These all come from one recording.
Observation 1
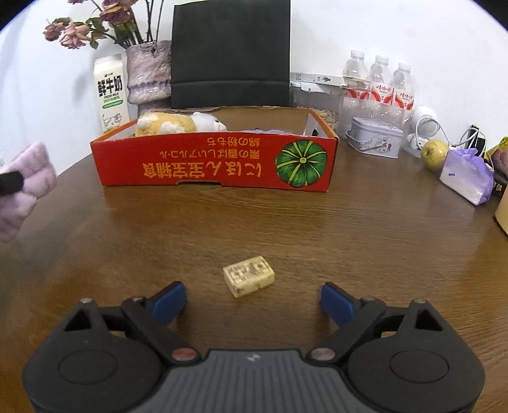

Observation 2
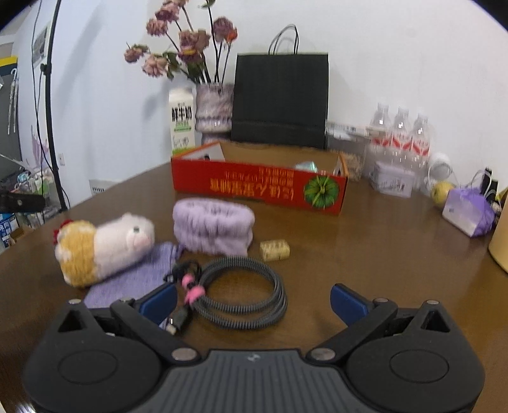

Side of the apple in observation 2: right.
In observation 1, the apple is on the right.
